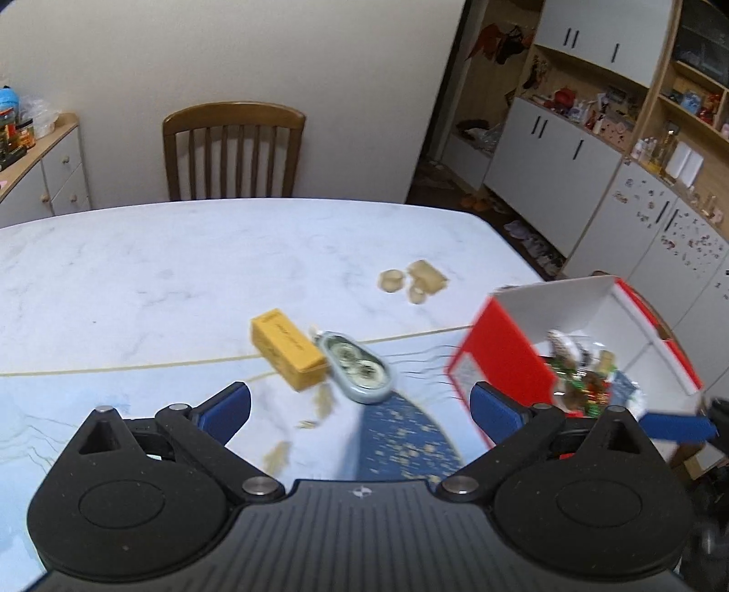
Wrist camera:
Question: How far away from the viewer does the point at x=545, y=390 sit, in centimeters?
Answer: About 22.8cm

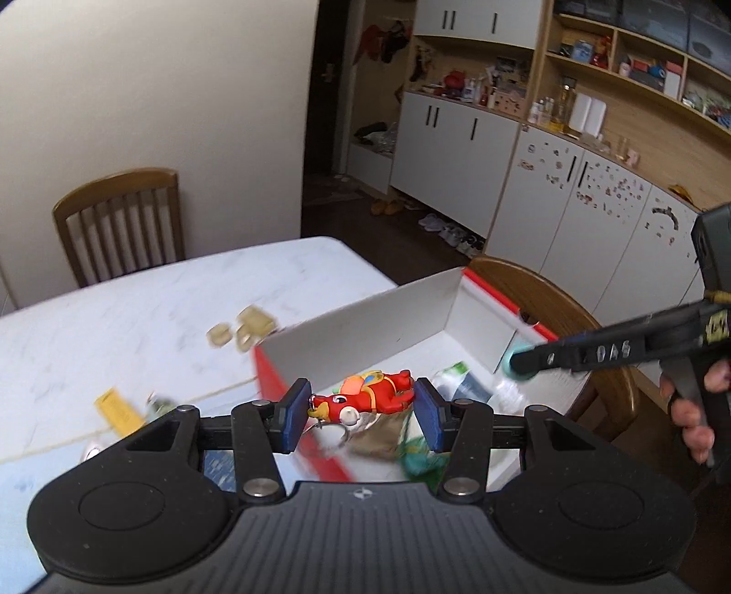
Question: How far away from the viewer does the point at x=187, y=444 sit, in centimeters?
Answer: About 7.4cm

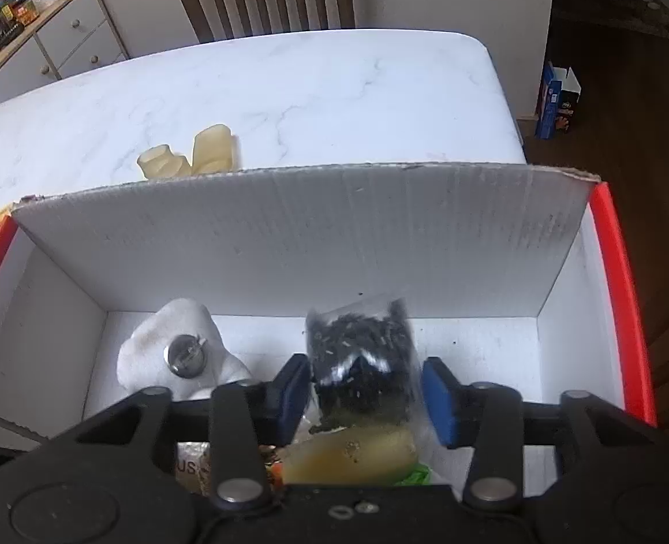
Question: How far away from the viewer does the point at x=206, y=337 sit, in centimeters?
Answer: About 17.5cm

